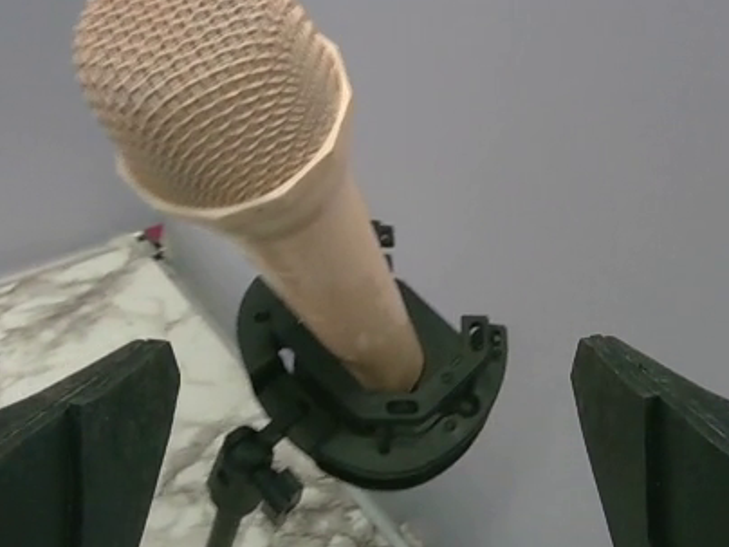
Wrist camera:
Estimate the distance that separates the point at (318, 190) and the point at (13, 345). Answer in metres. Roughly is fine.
Roughly 0.52 metres.
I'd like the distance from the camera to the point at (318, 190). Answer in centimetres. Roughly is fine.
That's 15 centimetres.
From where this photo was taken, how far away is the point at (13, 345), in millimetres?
Close to 584 millimetres.
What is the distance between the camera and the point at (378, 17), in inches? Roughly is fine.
It's 18 inches away.
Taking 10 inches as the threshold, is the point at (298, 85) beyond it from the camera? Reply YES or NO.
NO
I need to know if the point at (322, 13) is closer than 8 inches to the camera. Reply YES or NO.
NO
